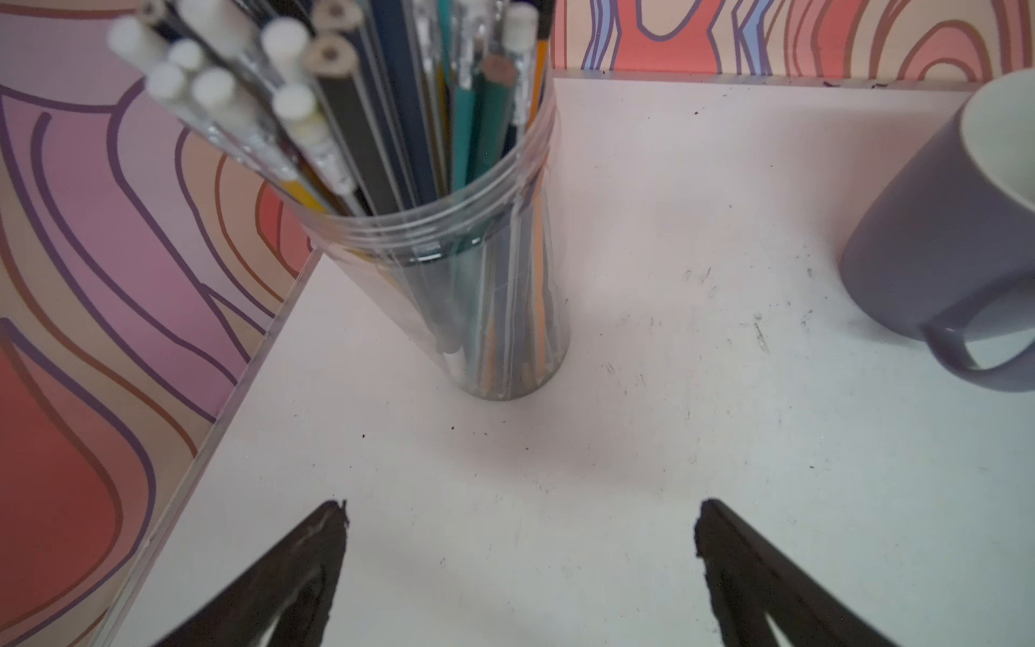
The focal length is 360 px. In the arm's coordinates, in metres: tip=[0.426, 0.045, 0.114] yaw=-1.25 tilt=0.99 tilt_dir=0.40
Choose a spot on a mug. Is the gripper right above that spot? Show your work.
Mug: pixel (939, 250)
Going straight down, the gripper lands at: (543, 532)
Gap right in the picture ≈ 0.179 m
Gap up in the picture ≈ 0.095 m
Picture right, in the arm's axes = (cos(yaw), sin(yaw)) = (cos(-1.25), sin(-1.25)) = (0.315, -0.949)
Picture up, in the arm's axes = (-sin(yaw), cos(yaw)) = (0.949, 0.315)
Move = gap right × picture right + gap up × picture up = 0.179 × (0.315, -0.949) + 0.095 × (0.949, 0.315) = (0.147, -0.140) m
Goal = tip + move = (0.426, 0.045) + (0.147, -0.140) = (0.573, -0.095) m
Distance to move = √(0.147² + (-0.140)²) = 0.203 m
Lined up (within 0.02 m)? 0.203 ≥ 0.02, so no
